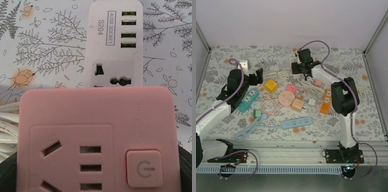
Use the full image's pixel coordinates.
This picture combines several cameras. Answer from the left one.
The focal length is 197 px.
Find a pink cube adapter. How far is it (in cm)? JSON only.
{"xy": [94, 136], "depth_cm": 7.1}
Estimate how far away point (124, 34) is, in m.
0.169
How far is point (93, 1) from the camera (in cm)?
21.8
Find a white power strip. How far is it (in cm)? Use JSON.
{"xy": [115, 36], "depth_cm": 17.0}
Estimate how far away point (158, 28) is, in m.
0.200
